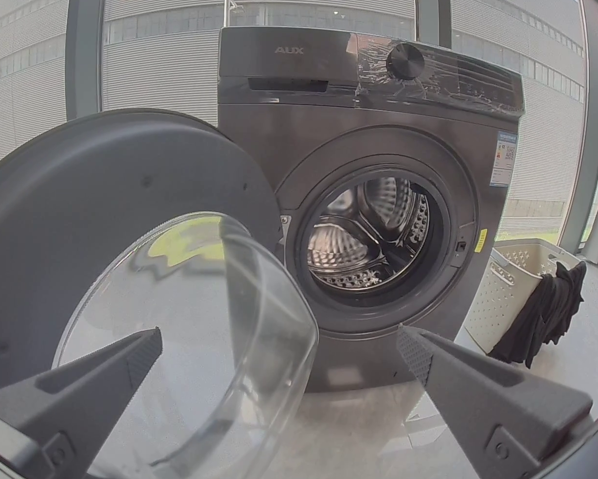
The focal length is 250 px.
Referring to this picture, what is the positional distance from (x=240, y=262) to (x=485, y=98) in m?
0.504

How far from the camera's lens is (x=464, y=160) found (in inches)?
16.68

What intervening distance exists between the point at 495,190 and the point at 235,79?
1.799 feet

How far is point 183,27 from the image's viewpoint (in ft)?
2.488

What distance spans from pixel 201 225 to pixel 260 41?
30.2cm

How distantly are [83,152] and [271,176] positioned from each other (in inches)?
12.44

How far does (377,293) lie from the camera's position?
606mm

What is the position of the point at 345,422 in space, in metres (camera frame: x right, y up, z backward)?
(0.133, -0.491, -0.611)

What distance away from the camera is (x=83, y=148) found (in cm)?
10.5

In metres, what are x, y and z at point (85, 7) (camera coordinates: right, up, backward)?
(-0.871, 0.936, -0.546)

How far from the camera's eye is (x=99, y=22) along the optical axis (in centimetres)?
65.4

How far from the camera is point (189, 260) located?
0.203 m

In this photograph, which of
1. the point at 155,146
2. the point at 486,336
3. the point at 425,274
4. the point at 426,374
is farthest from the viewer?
the point at 486,336

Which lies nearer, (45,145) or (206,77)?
(45,145)

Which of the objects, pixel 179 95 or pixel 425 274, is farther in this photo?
pixel 179 95

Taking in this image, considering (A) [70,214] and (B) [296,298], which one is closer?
(A) [70,214]

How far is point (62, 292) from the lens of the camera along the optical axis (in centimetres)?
10.8

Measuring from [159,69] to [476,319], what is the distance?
161.7 cm

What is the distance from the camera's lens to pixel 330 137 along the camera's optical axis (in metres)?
0.385

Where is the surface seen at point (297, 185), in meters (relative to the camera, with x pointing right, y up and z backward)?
(-0.001, 0.090, -0.422)

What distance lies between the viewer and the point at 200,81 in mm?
870

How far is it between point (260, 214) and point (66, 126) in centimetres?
24.0

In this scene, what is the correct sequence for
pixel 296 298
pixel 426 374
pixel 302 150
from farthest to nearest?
pixel 302 150 > pixel 296 298 > pixel 426 374
